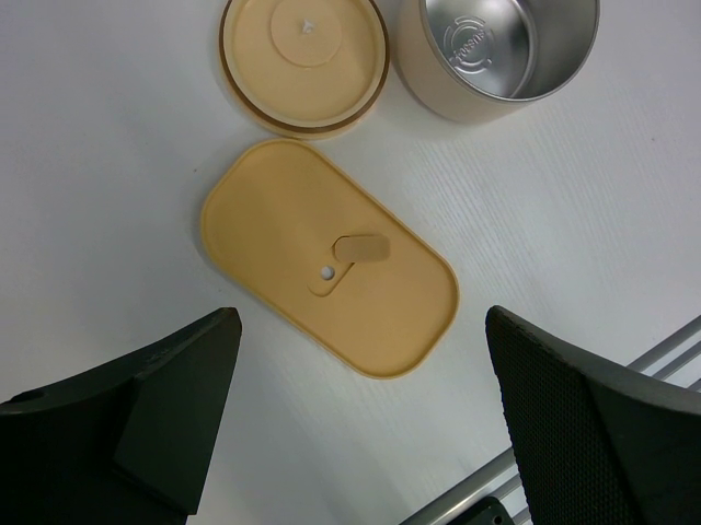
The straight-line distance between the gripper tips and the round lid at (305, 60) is 0.205 m.
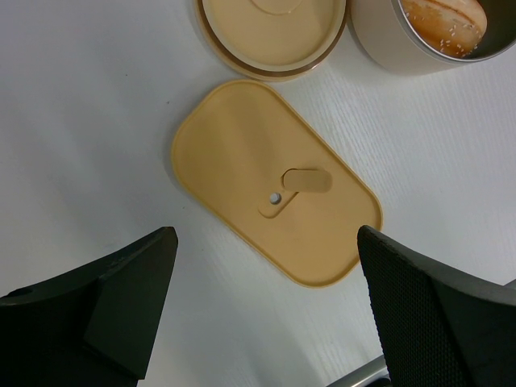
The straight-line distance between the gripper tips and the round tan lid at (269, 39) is 0.156 m.
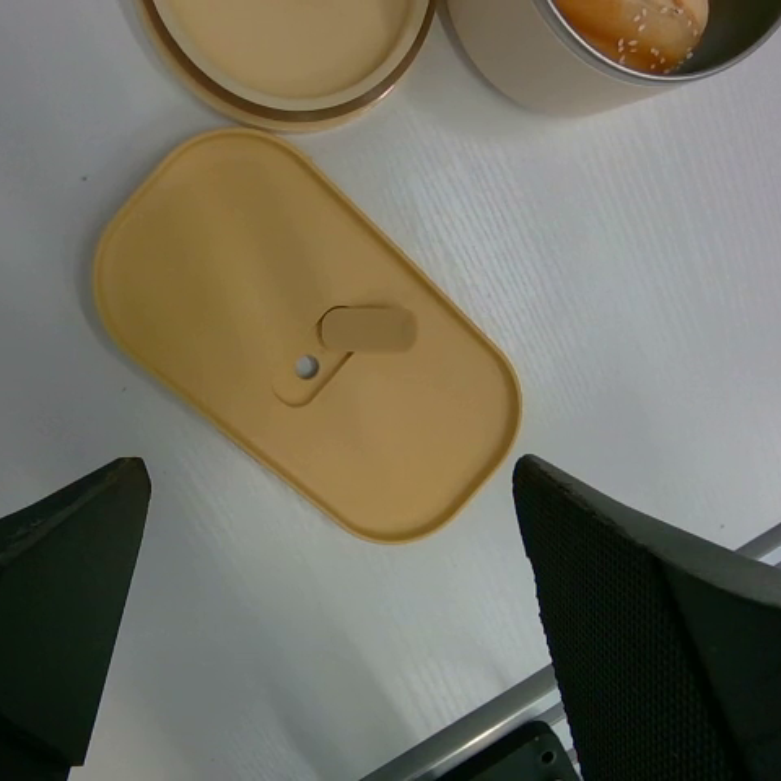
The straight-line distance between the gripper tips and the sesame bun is 0.189 m.
